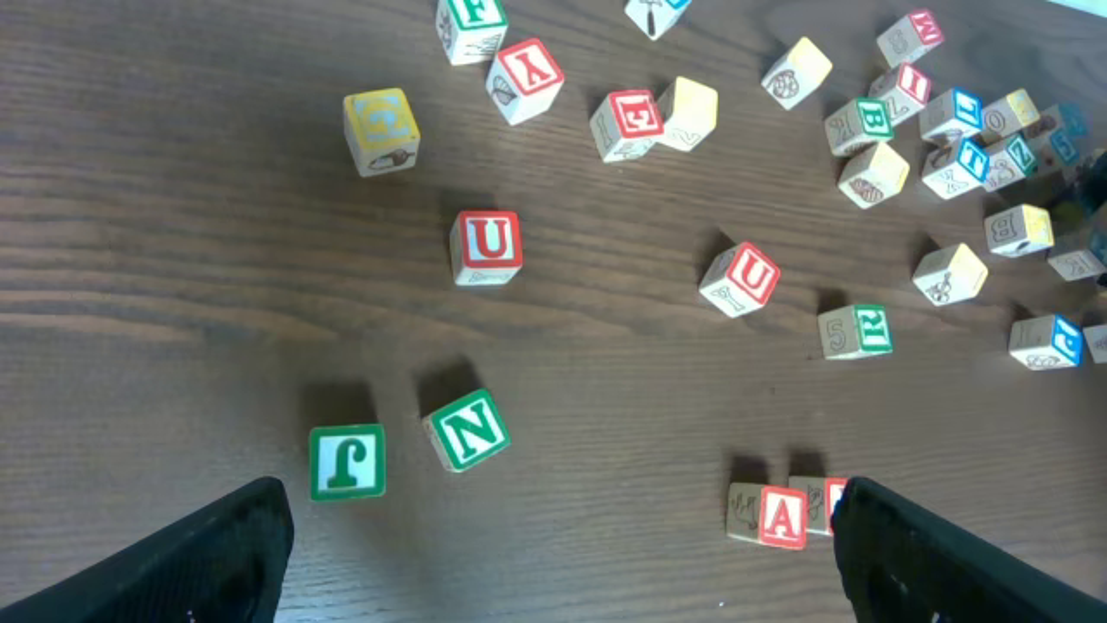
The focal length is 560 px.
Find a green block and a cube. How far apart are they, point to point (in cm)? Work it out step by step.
Green block: at (467, 430), depth ≈ 25.6 cm
Cube: at (524, 83), depth ≈ 31.0 cm
Gap across the image ≈ 18.1 cm
Depth gap = 31.0 - 25.6 = 5.4 cm
Total distance = √(gap across the image² + depth gap²) = √(18.1² + 5.4²) = 18.9 cm
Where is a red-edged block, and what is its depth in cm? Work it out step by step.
Pixel: (782, 528)
Edges: (780, 548), (786, 488)
Apparent size = √((786 - 780)² + (548 - 488)²) = 60 px
Physical size ≈ 3.2 cm
Distance = focal length · physical size / apparent size = 560 · 3.2 / 60 = 29.9 cm
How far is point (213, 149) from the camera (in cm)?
27.7
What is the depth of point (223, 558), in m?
0.080
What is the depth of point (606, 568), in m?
0.293
